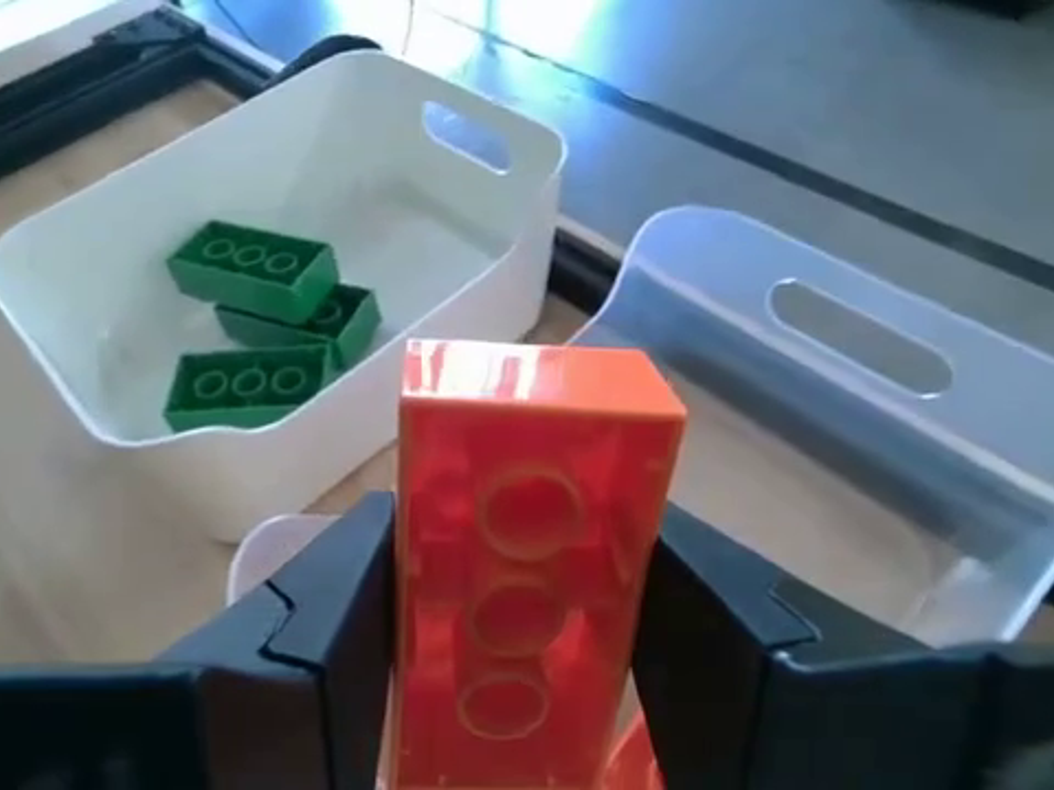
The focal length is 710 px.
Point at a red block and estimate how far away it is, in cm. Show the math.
Pixel: (536, 527)
Endpoints: (394, 561), (646, 575)
Size in pixels = √((646 − 394)² + (575 − 561)²) = 252 px
True size ≈ 3.0 cm
Distance = focal length × true size / size in pixels = 710 × 3.0 / 252 = 8.5 cm
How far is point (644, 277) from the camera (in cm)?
24.7
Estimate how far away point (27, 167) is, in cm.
45.9
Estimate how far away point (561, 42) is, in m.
2.224
